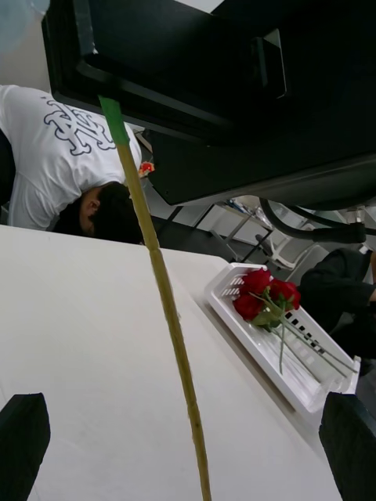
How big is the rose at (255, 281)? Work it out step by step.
Physical span: about 6.6 cm
Edges: (244, 282), (270, 281)
Apparent span = sqrt((270 - 244)^2 + (282 - 281)^2) = 26 px
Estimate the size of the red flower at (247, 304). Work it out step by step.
Physical span: about 6.2 cm
Edges: (240, 297), (257, 314)
Apparent span = sqrt((257 - 240)^2 + (314 - 297)^2) = 24 px
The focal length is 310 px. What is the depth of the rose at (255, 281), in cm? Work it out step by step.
Depth = focal length * physical span / apparent span = 310 * 6.6 / 26 = 78.7 cm
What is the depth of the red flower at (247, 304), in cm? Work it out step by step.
Depth = focal length * physical span / apparent span = 310 * 6.2 / 24 = 80.1 cm
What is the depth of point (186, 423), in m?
0.43
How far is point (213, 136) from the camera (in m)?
0.10
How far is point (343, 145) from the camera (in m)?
0.09
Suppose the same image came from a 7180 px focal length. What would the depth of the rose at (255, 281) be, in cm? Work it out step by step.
Depth = focal length * physical span / apparent span = 7180 * 6.6 / 26 = 1822.6 cm
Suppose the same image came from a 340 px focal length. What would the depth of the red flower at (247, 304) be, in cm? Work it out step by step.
Depth = focal length * physical span / apparent span = 340 * 6.2 / 24 = 87.8 cm
